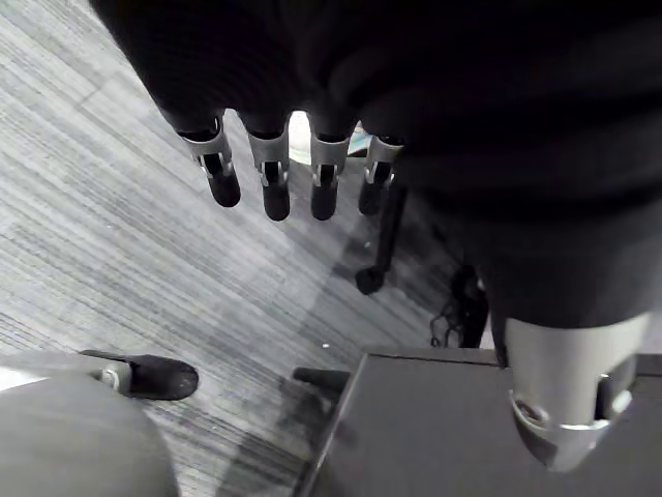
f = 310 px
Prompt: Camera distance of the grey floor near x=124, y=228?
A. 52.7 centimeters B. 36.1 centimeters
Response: A.

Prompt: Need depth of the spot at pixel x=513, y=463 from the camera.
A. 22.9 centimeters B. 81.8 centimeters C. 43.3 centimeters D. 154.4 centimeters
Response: A.

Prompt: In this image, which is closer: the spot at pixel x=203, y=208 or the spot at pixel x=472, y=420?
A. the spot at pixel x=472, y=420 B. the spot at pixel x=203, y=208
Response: A.

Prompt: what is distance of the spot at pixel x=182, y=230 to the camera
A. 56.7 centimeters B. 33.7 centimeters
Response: A.

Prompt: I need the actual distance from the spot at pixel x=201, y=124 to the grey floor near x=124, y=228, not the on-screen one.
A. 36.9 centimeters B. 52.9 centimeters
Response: B.

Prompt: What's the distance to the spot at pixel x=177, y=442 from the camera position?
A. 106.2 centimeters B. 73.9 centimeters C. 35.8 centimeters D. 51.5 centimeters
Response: D.

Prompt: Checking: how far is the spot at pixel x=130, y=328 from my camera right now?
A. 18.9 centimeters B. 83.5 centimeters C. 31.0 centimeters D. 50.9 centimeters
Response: D.

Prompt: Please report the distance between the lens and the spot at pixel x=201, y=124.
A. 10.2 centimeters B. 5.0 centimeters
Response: A.

